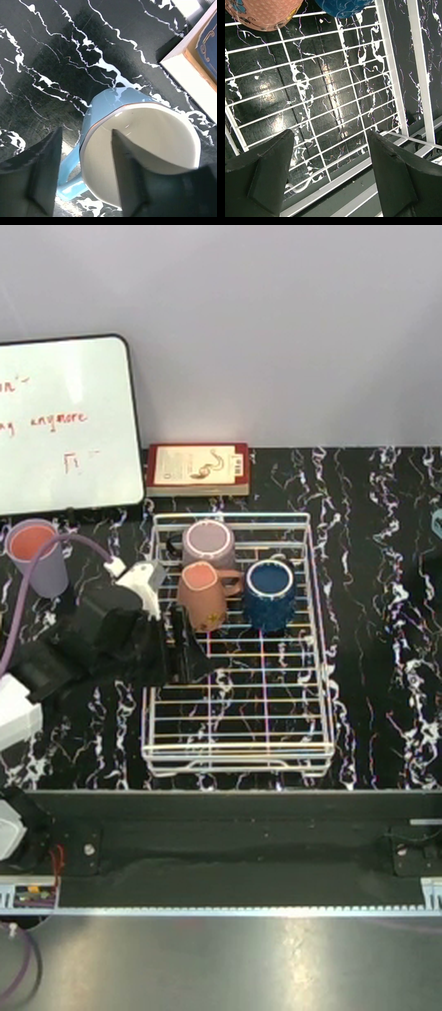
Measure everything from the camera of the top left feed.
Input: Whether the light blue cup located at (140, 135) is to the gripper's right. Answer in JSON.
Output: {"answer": true}
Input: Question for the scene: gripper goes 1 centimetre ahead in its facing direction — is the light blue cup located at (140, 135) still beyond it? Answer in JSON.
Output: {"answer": true}
